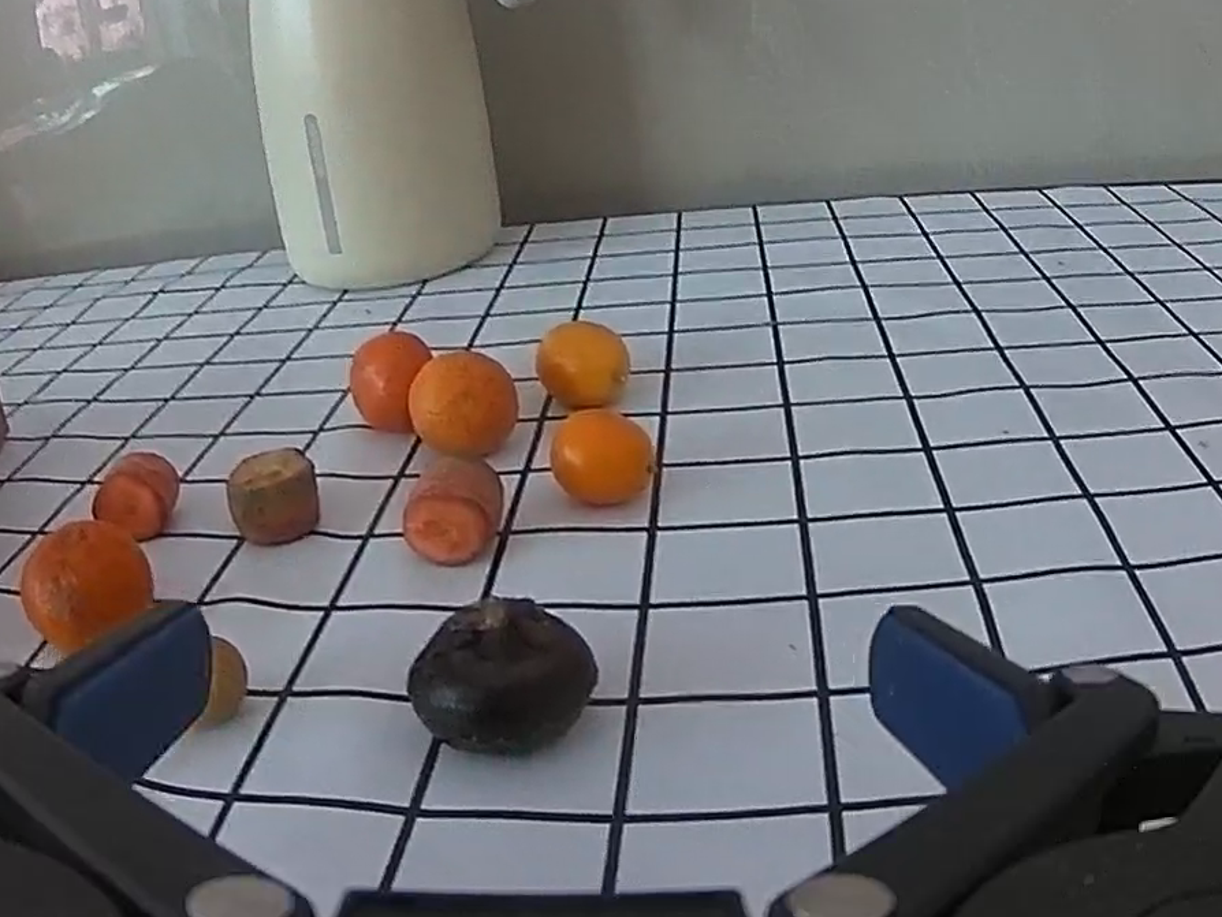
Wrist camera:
**Question:** Of the two, the dark round fruit and the checked worktop, which is closest to the camera? Answer in JSON.
**Answer:** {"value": "dark round fruit"}

**Question:** Of the two, the brownish stub and the cream jug, which is closest to the camera? Answer in JSON.
**Answer:** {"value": "brownish stub"}

**Question:** The cream jug at column 372, row 60 and the brownish stub at column 272, row 494: distance? Report lengths in centimetres. Answer in JSON.
**Answer:** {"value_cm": 29}

**Question:** Set the gripper width for the dark round fruit: how wide is it? Report lengths in centimetres. Answer in JSON.
**Answer:** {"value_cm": 4}

